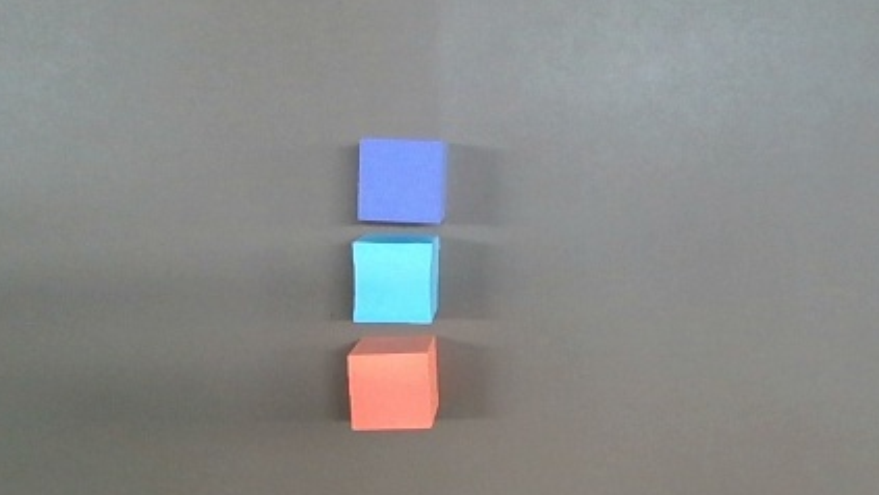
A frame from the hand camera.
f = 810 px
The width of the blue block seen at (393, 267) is 62 mm.
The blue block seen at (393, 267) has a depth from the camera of 608 mm.
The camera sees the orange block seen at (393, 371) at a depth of 616 mm.
